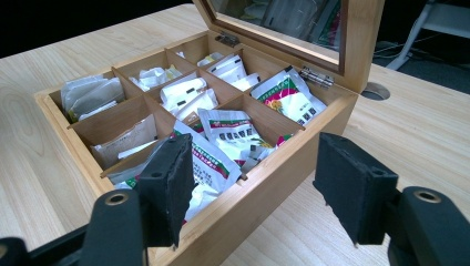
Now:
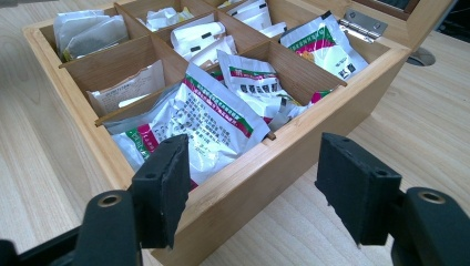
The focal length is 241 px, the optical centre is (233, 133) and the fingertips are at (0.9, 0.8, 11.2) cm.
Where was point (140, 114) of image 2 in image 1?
[137, 165]
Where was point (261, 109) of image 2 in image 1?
[236, 153]
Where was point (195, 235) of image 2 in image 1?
[185, 264]
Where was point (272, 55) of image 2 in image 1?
[245, 105]
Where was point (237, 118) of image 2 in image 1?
[217, 163]
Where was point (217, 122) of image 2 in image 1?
[201, 167]
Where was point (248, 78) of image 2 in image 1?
[226, 127]
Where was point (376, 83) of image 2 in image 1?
[331, 124]
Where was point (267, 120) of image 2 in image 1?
[241, 162]
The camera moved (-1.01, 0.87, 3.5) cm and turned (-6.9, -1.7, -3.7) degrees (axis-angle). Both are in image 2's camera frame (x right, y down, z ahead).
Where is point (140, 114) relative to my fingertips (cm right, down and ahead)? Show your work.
Same point in image 1: (137, 165)
Lens distortion: small
With the camera's turn undone = (137, 165) rotated by (6.9, 1.7, 3.7) degrees = (145, 130)
Disparity in y = 130 - 114 = 16 px
Pixels from centre = 130 - 133 = -3 px
Depth = (focal length * move down - pixels from centre * move ahead) / disparity = (241 * 0.87 - (-3) * 3.5) / 16 = (209.67 - (-10.5)) / 16 = 220.17 / 16 = 13.8 cm
Right of the camera = (x - centre x) * depth / focal length = (140 - 233) * 13.8 / 241 = -5.3 cm
Down from the camera = (y - centre y) * depth / focal length = (114 - 133) * 13.8 / 241 = -1.1 cm
From the fingertips = (right, down, depth) - fingertips = (-5.3, -1.1, 13.8) - (0.9, 0.8, 11.2) = (-6.2, -1.9, 2.6) cm
Between the fingers? no
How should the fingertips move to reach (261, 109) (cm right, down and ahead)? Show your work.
Same point in image 1: (236, 153)
Lens distortion: small
With the camera's turn undone = (236, 153) rotated by (6.9, 1.7, 3.7) degrees = (243, 124)
Disparity in x = 243 - 261 = -18 px
Pixels from centre = 243 - 233 = 10 px
Depth = (focal length * move right - pixels from centre * move ahead) / disparity = (241 * (-1.01) - 10 * 3.5) / (-18) = (-243.41 - 35) / (-18) = -278.41 / (-18) = 15.5 cm
Right of the camera = (x - centre x) * depth / focal length = (261 - 233) * 15.5 / 241 = 1.8 cm
Down from the camera = (y - centre y) * depth / focal length = (109 - 133) * 15.5 / 241 = -1.5 cm
From the fingertips = (right, down, depth) - fingertips = (1.8, -1.5, 15.5) - (0.9, 0.8, 11.2) = (0.9, -2.3, 4.3) cm
Between the fingers? no
